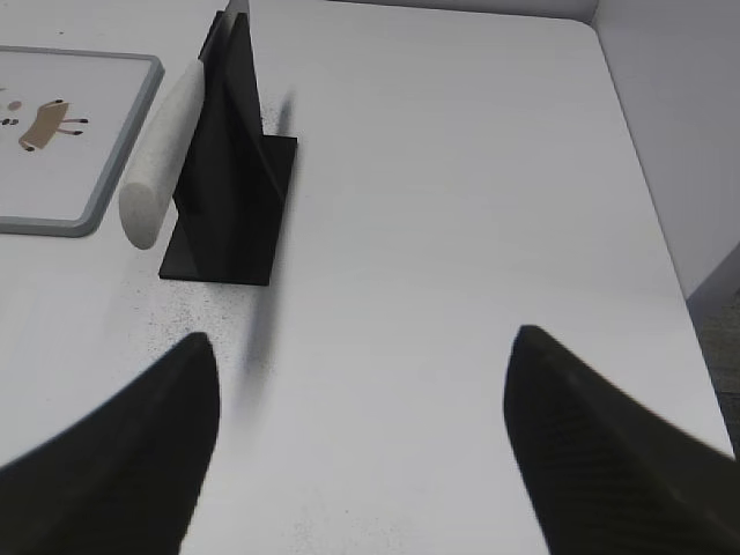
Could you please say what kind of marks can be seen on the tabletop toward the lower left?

Tiny dark specks

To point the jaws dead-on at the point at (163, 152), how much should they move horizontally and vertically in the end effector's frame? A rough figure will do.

10 cm to the left / 0 cm up.

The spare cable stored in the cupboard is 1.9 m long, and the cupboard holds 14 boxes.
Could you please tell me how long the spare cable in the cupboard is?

The spare cable is 1.9 m long.

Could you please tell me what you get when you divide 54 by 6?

Nine

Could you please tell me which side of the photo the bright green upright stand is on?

The upright stand is on the left side, but it is black rather than bright green.

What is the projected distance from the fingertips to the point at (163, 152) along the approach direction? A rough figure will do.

18 cm.

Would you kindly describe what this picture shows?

A black upright stand with a pale, rounded, elongated piece against it sits on a white table, beside a grey-rimmed tray holding a few small tan and brown items, with two blurry dark gripper fingers in the foreground.

